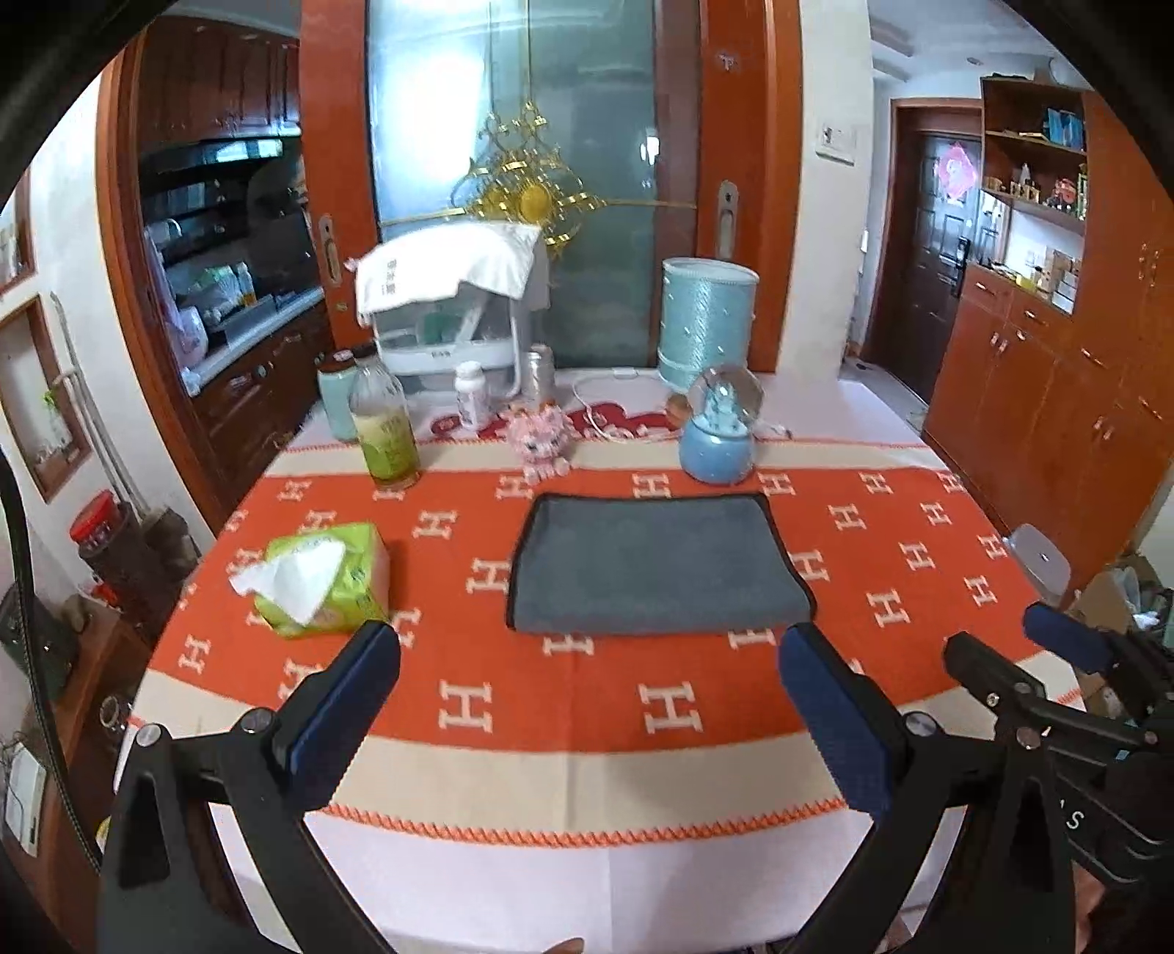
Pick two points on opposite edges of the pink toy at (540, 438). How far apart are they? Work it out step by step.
True size: about 8.9 cm
Endpoints: (533, 411), (551, 476)
Apparent size = sqrt((551 - 533)^2 + (476 - 411)^2) = 67 px
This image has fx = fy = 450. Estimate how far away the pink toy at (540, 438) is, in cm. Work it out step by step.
Distance = focal length * true size / apparent size = 450 * 8.9 / 67 = 59.8 cm
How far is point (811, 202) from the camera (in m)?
0.64
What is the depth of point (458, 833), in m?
0.26
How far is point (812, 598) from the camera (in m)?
0.40
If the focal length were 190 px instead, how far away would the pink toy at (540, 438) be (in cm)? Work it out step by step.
Distance = focal length * true size / apparent size = 190 * 8.9 / 67 = 25.2 cm
